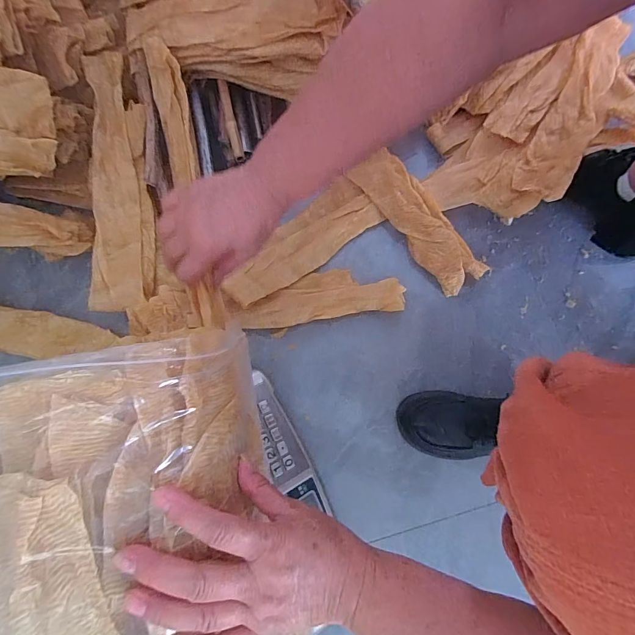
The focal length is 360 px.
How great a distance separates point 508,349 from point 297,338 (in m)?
0.334

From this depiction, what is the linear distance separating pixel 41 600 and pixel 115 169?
533mm

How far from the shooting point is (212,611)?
0.729ft

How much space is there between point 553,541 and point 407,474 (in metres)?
0.410

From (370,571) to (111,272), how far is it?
510 mm

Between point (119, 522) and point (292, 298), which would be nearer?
point (119, 522)

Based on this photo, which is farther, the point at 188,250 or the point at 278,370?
the point at 278,370

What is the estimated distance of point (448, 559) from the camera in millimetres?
510

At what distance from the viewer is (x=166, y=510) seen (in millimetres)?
225

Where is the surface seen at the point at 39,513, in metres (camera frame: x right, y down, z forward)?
(-0.165, 0.116, 0.211)

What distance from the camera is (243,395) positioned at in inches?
12.91

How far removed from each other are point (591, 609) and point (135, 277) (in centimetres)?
58.8

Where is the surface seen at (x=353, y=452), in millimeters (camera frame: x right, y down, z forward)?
(54, 205, 540)

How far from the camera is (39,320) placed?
22.05 inches

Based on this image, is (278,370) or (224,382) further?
(278,370)

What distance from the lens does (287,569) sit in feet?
0.773

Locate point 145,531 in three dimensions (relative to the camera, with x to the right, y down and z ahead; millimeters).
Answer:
(-112, 140, 232)

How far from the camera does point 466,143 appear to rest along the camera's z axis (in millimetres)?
601

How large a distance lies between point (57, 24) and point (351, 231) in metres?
0.481

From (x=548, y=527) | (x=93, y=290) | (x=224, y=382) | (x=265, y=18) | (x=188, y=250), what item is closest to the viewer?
(x=548, y=527)

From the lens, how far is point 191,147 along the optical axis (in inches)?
19.75

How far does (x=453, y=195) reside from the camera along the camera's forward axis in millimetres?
572

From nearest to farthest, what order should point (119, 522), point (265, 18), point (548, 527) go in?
point (548, 527) < point (119, 522) < point (265, 18)
